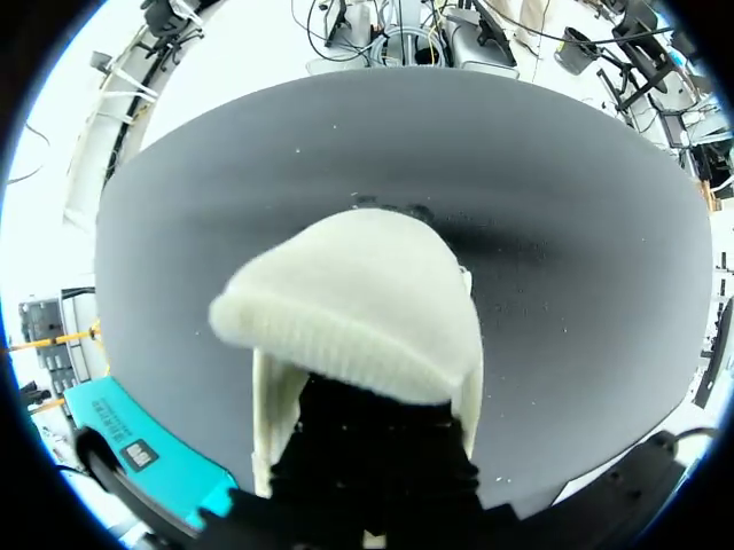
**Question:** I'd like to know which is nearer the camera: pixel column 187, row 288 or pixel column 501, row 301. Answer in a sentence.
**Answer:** In this photo, of pixel column 187, row 288 and pixel column 501, row 301, the one closer to the camera is pixel column 501, row 301.

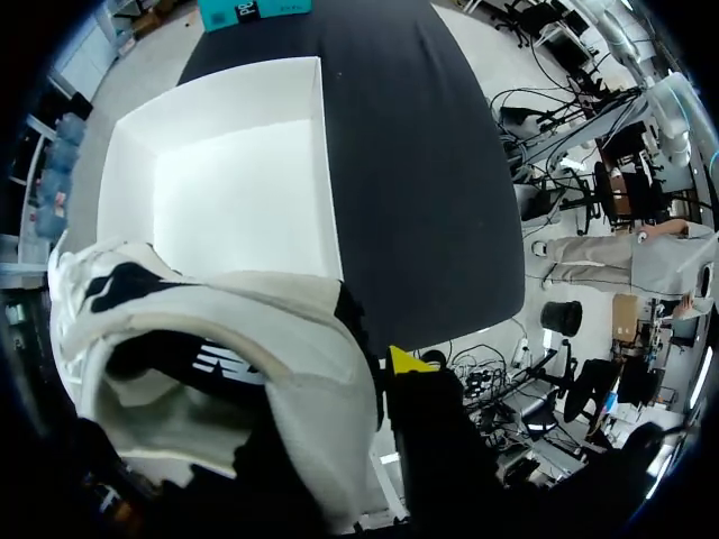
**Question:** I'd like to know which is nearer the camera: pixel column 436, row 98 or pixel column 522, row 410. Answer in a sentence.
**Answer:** In this photo, of pixel column 436, row 98 and pixel column 522, row 410, the one closer to the camera is pixel column 436, row 98.

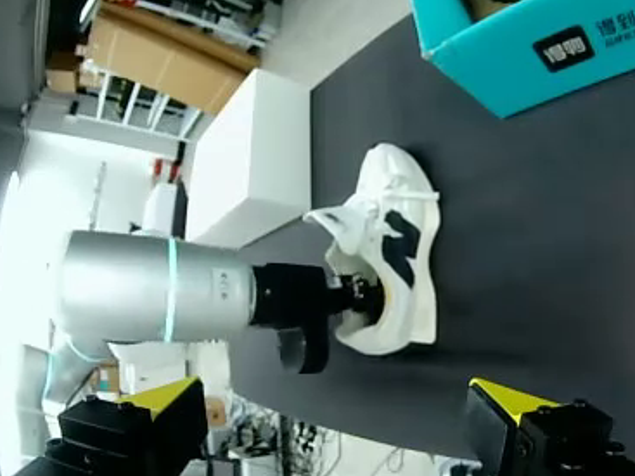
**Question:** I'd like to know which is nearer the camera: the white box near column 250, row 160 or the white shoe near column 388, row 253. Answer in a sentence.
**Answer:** In this photo, of the white box near column 250, row 160 and the white shoe near column 388, row 253, the one closer to the camera is the white shoe.

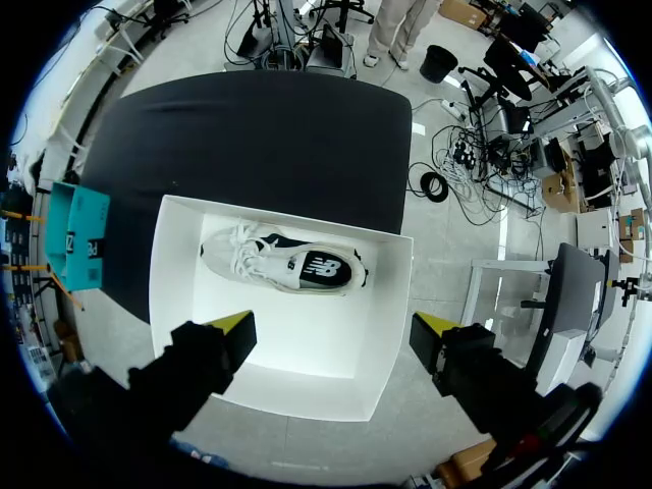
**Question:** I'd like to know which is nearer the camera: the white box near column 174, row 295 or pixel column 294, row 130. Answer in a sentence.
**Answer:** In this photo, of the white box near column 174, row 295 and pixel column 294, row 130, the one closer to the camera is the white box near column 174, row 295.

